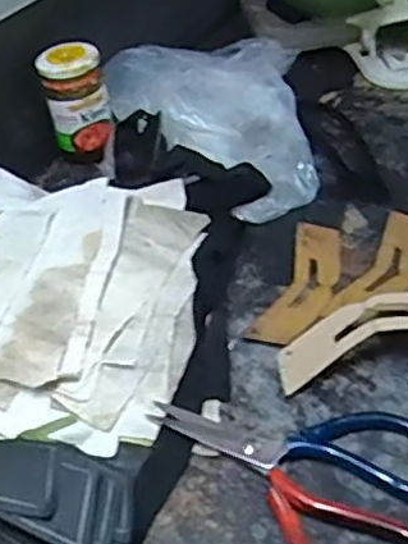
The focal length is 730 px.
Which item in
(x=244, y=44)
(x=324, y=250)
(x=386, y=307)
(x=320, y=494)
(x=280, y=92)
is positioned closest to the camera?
(x=320, y=494)

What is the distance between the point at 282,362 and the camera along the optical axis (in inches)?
20.68

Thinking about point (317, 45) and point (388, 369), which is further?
point (317, 45)

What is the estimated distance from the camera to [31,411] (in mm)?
509

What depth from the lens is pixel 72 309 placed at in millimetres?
553

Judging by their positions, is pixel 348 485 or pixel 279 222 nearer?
pixel 348 485

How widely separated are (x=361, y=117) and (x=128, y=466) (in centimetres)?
44.6

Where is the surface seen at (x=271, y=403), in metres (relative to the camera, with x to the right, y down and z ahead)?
(0.046, 0.088, 0.506)

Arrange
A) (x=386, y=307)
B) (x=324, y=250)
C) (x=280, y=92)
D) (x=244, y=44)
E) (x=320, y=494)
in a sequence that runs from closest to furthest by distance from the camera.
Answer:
(x=320, y=494), (x=386, y=307), (x=324, y=250), (x=280, y=92), (x=244, y=44)

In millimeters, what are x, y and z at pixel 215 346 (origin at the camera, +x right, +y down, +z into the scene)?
(8, 53, 537)

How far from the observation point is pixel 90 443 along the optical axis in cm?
48.9

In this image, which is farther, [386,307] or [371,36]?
[371,36]

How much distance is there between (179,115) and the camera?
2.251ft

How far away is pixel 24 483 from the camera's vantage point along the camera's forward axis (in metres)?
0.437

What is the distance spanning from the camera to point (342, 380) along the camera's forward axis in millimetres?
514

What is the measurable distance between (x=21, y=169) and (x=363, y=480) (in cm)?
45.8

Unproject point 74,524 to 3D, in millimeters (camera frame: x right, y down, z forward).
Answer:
(-73, 141, 425)

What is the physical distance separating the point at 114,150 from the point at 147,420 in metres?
0.298

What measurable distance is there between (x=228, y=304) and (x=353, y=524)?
0.194m

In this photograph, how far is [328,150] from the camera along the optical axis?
0.707 m

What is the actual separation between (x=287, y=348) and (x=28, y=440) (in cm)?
18.8

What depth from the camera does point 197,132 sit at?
69.0 centimetres

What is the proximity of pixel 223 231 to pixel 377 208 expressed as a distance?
0.138m
